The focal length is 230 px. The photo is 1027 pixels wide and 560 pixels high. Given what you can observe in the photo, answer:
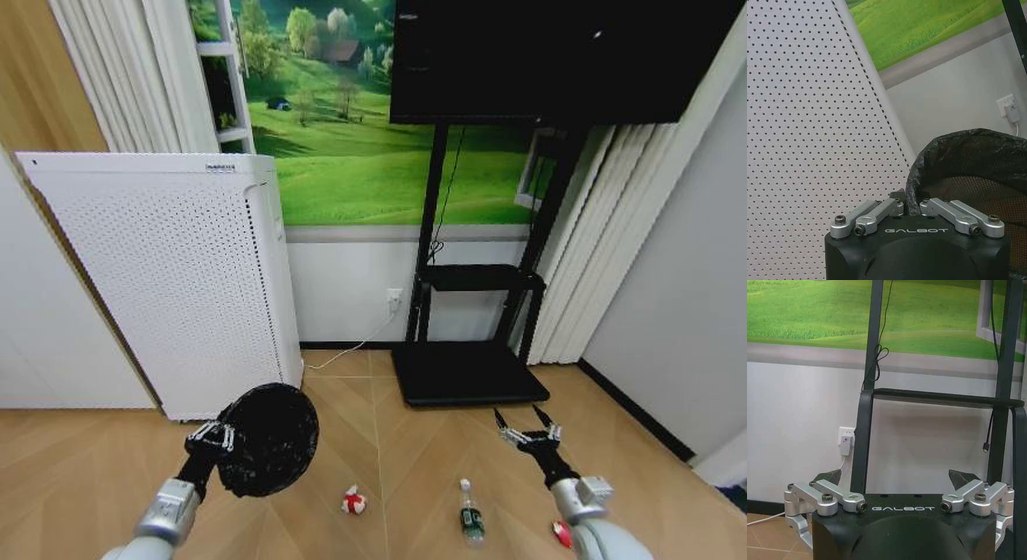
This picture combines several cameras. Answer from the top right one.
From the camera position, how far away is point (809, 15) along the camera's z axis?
1.634 feet

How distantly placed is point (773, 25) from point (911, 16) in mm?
685

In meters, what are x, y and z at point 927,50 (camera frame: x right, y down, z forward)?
(0.182, -0.402, 1.029)

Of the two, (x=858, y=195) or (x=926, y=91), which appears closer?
(x=858, y=195)

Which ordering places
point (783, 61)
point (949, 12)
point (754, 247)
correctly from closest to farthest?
point (783, 61)
point (754, 247)
point (949, 12)

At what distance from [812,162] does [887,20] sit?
75.7cm

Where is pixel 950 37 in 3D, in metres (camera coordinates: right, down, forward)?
(0.283, -0.461, 1.019)

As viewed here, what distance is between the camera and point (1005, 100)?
1.053 meters

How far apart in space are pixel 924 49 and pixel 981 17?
0.293 m

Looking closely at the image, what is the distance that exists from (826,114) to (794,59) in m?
0.135

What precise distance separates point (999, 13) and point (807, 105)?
0.962 m

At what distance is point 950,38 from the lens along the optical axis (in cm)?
102.0

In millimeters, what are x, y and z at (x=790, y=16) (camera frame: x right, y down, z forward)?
(-205, -262, 497)

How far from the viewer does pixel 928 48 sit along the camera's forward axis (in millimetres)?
1027

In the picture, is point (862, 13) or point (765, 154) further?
point (862, 13)

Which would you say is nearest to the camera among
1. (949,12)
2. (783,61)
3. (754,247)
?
(783,61)

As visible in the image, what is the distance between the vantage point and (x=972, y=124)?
1.064m

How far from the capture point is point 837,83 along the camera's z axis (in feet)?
1.711

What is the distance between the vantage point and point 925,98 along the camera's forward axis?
3.481 feet

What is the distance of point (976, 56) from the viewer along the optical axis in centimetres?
103.2

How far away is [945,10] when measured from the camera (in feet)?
3.293

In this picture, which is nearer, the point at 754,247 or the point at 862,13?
the point at 754,247

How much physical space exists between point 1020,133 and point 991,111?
180 millimetres
